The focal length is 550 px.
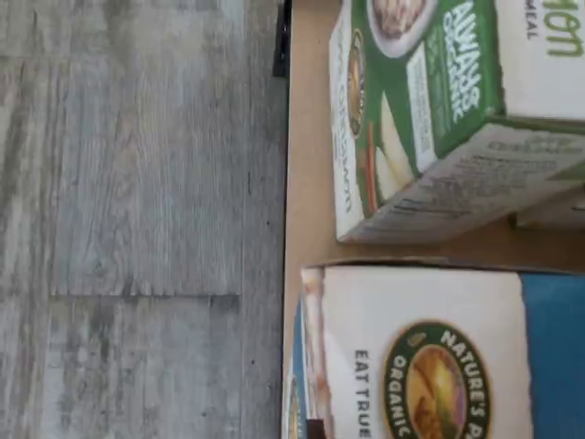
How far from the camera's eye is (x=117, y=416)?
0.375 meters

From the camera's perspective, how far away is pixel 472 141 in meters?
0.145

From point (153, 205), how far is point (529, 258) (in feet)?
0.848

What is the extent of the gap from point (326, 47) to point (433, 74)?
8.05 inches

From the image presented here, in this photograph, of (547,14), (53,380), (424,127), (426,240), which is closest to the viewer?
(547,14)

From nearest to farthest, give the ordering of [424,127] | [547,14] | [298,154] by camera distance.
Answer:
[547,14] < [424,127] < [298,154]

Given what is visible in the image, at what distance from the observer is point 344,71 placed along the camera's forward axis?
0.284 m

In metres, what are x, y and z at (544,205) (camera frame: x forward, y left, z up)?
(0.298, -0.131, 0.013)

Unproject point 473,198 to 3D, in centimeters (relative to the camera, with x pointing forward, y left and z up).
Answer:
(20.3, -6.4, 1.2)

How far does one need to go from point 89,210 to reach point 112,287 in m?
0.059

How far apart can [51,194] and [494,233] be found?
30.5 cm

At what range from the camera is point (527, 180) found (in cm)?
18.1

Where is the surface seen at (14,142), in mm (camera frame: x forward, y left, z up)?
(405, 209, 64)

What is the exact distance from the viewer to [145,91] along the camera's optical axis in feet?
1.378

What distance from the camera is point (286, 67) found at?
0.383 meters

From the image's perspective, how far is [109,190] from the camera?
0.403m

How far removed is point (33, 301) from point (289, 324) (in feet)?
0.623

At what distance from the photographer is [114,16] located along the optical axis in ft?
1.408

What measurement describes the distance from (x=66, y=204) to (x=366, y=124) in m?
0.254

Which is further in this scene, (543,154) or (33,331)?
(33,331)

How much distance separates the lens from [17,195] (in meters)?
0.398

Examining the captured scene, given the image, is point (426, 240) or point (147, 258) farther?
point (147, 258)

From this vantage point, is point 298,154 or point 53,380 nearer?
point 298,154
